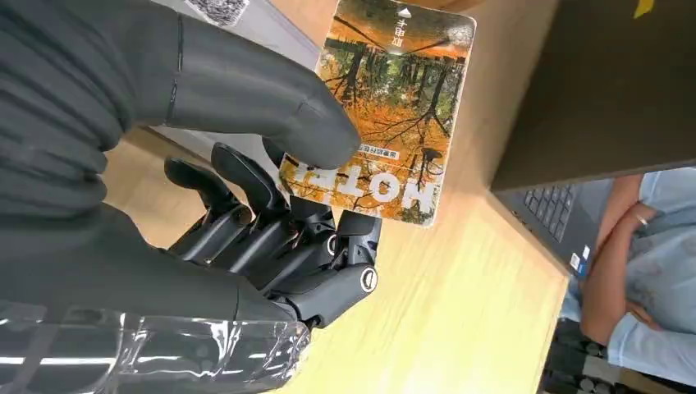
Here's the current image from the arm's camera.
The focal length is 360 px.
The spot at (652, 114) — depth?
About 22.3 centimeters.
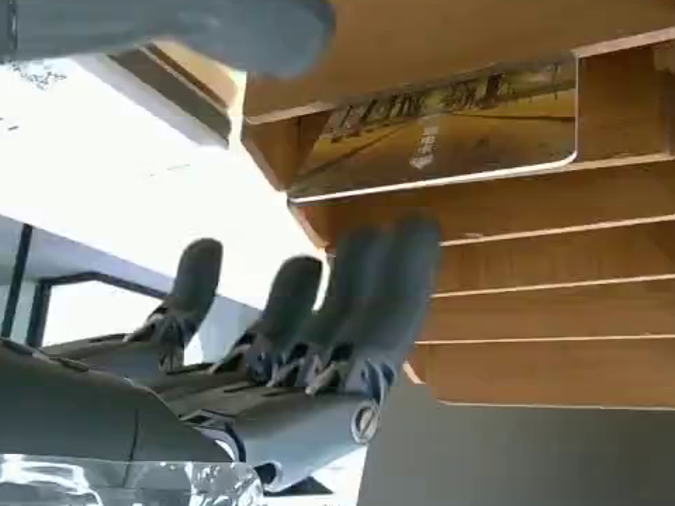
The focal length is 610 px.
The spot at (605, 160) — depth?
About 14.3 centimeters.
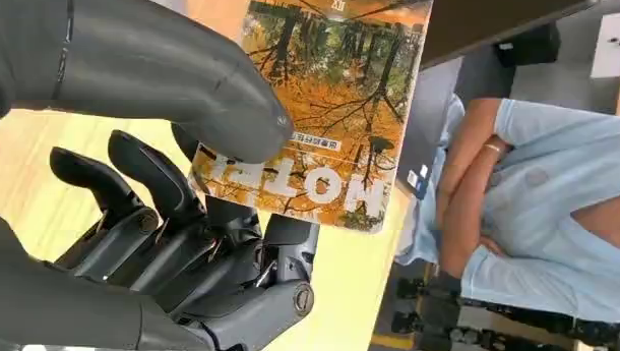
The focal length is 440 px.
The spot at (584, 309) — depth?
About 85.6 centimeters.
